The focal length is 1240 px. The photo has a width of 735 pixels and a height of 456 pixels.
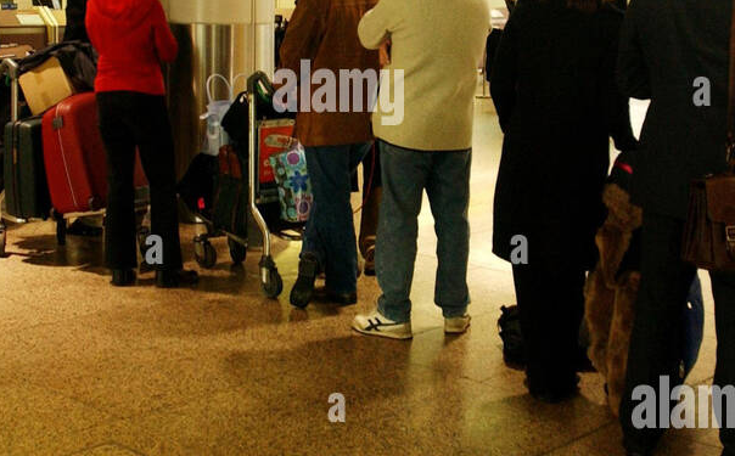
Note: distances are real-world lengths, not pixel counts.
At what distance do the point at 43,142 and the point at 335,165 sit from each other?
1854 millimetres

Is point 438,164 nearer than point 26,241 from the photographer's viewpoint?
Yes

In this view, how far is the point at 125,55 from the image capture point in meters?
5.98

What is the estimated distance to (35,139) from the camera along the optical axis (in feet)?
21.7

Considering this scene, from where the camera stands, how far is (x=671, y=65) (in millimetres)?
3755

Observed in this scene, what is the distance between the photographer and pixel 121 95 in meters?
6.01

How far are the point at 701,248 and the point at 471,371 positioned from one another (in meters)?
1.50

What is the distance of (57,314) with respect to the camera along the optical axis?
18.6 ft

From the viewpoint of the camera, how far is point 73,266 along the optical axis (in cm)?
665

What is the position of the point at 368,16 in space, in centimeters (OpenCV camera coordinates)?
(0, -87, 503)

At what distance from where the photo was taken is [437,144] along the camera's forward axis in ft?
16.4

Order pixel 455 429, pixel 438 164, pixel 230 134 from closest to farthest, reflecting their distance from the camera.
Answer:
pixel 455 429
pixel 438 164
pixel 230 134

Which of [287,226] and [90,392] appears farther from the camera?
[287,226]

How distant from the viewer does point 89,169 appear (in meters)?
6.62

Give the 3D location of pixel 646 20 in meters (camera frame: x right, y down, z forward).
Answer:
(0.86, -0.64, 3.80)

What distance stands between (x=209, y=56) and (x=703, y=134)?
12.8 ft

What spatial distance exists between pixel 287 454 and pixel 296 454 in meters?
0.03

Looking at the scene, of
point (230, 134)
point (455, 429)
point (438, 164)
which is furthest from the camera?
point (230, 134)

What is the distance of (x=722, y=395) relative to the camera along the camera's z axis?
3866 mm

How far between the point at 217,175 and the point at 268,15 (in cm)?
125

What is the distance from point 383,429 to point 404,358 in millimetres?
850

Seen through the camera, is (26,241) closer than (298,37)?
No

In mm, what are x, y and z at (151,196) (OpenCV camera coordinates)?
(-1082, -159, 6189)
